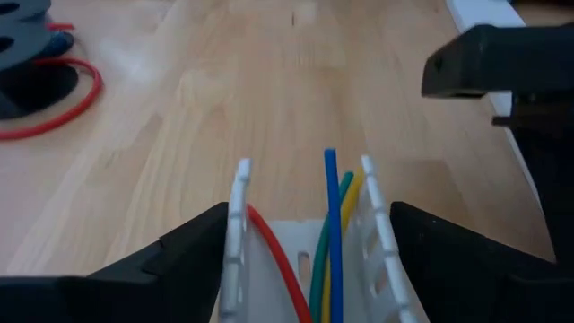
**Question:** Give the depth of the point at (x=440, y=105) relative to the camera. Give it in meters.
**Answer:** That's 0.197 meters.

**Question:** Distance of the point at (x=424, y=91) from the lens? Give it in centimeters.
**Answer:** Approximately 12.0 centimeters.

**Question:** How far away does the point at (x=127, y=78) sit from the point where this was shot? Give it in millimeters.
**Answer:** 222 millimeters from the camera.

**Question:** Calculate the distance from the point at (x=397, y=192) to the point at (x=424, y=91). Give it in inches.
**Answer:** 2.2 inches or so.

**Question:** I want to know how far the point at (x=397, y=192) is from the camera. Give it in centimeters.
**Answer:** Close to 15.2 centimeters.

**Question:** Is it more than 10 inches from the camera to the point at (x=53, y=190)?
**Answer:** no

